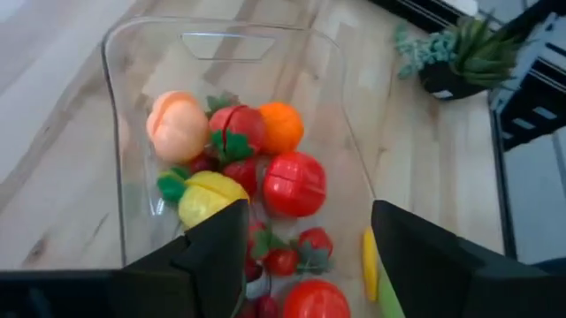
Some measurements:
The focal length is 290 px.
[request] If the box drawn around the red tomato at [294, 184] is expanded until it covers the yellow fruit at [208, 196] too, which vertical edge of the box stays where it was, the right or left one?
[reply] right
[request] Putting the yellow fruit at [208, 196] and the red tomato at [294, 184] in a lunchbox without changing their sideways order in the image, on which side does the red tomato at [294, 184] end up: right or left?
[reply] right
